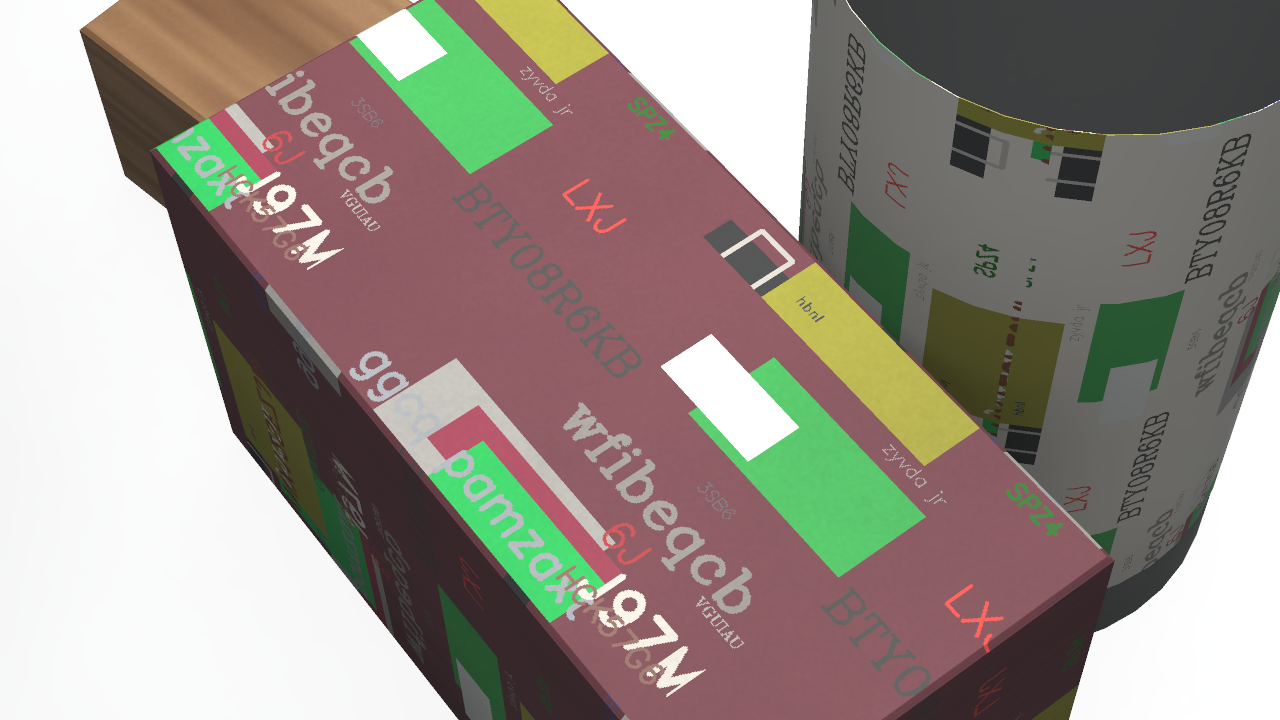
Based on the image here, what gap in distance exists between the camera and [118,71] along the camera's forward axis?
414 mm

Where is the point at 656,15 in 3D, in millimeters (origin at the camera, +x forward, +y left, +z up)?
(468, -3, 65)

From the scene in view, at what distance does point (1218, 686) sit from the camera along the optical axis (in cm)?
38.8

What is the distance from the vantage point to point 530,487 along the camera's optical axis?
1.051 ft

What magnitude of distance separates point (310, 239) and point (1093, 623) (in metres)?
0.12

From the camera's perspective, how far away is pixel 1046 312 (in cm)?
31.5

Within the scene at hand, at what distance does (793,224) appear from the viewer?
440 mm

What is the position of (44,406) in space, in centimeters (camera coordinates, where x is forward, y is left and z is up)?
(42.1, 10.2, -0.8)

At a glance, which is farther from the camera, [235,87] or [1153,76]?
[235,87]

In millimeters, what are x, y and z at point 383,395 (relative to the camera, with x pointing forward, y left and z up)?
(329, 34, -5)

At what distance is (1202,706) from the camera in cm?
38.6

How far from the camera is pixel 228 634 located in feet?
1.30

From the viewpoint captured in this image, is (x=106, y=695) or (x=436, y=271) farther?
(x=106, y=695)

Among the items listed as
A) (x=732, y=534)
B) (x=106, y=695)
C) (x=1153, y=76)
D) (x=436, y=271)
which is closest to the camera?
(x=1153, y=76)

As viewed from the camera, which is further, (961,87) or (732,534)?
(732,534)

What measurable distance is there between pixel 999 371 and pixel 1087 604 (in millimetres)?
33

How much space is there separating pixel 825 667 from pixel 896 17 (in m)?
0.08

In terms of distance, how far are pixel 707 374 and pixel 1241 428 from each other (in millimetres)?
125

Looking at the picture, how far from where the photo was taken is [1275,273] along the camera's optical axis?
0.33 metres

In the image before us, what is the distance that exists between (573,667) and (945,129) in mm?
81

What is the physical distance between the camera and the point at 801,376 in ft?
1.08

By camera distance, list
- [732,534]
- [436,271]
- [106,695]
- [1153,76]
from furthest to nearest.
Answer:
[106,695] → [436,271] → [732,534] → [1153,76]

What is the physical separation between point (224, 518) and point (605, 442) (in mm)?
107
